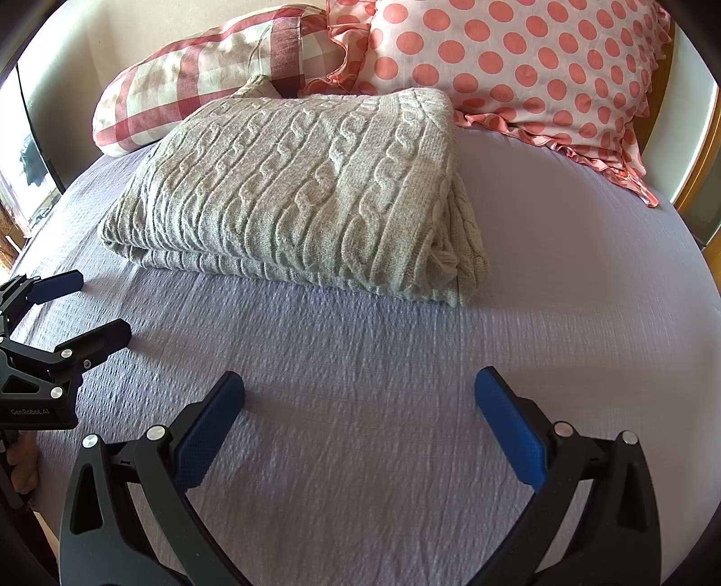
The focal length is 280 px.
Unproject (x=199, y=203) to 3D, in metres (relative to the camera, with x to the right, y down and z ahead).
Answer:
(-0.070, -0.040, 0.104)

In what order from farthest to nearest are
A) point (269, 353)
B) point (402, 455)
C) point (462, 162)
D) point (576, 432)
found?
point (462, 162)
point (269, 353)
point (402, 455)
point (576, 432)

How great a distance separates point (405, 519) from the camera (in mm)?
79

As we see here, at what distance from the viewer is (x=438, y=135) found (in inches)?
4.55

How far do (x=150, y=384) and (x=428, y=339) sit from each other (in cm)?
14.0

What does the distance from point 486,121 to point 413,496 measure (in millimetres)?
350

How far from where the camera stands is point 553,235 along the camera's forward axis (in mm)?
162

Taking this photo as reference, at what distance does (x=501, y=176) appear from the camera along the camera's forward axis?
0.20m

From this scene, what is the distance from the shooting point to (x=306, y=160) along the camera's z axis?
114 millimetres

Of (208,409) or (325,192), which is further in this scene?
(325,192)

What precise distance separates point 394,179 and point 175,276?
13.7 cm

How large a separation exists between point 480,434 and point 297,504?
0.257 ft

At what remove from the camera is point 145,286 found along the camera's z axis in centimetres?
14.1

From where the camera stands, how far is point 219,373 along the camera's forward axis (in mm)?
112

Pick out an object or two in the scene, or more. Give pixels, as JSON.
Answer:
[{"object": "pink polka-dot pillow", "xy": [518, 63]}]

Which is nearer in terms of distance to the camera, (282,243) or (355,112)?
(282,243)

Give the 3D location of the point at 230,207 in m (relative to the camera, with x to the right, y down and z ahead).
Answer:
(-0.052, -0.035, 0.102)

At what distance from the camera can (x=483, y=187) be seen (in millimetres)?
190
